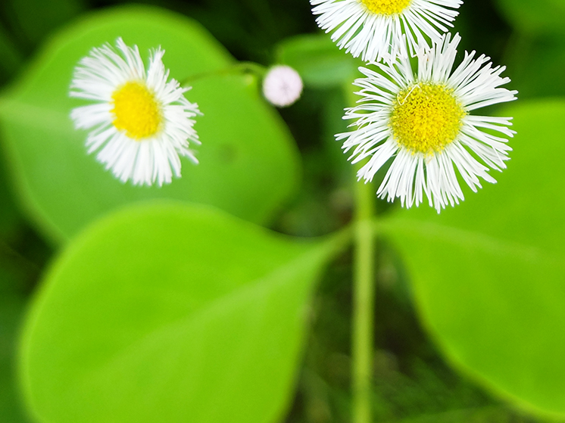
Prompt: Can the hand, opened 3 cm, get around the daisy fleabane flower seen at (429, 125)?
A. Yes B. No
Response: A

